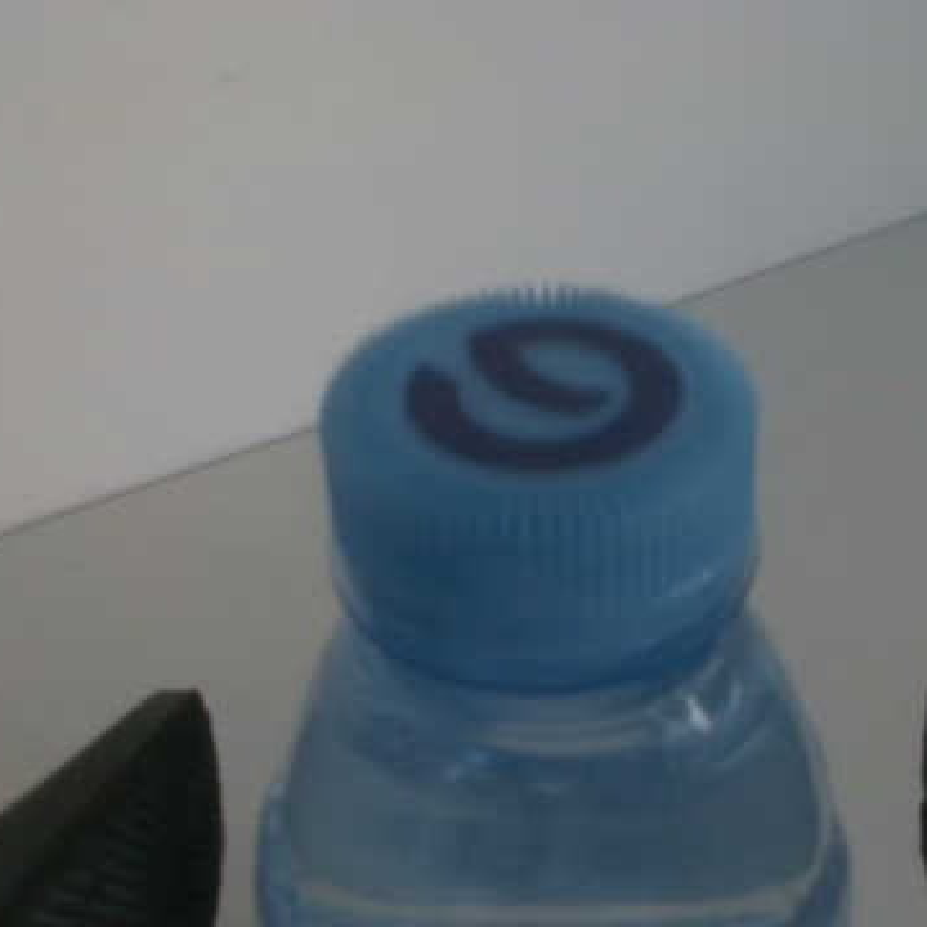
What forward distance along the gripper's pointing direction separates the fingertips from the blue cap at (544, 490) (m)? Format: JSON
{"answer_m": 0.217}
